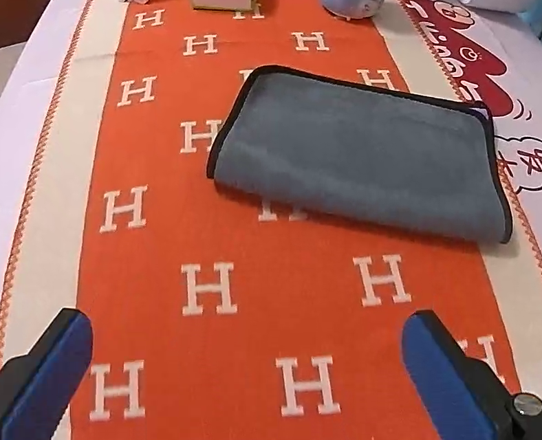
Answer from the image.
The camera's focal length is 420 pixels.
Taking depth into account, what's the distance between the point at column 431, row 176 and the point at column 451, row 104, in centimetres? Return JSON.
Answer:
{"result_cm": 12.2}
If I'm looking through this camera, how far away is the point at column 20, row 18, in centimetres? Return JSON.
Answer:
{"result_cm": 168.0}
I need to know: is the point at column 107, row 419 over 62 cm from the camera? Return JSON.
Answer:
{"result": false}
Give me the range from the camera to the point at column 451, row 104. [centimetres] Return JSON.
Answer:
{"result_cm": 46.5}
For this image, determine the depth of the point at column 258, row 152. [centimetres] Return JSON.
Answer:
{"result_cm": 40.3}
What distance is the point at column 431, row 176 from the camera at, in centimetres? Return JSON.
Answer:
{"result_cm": 40.8}
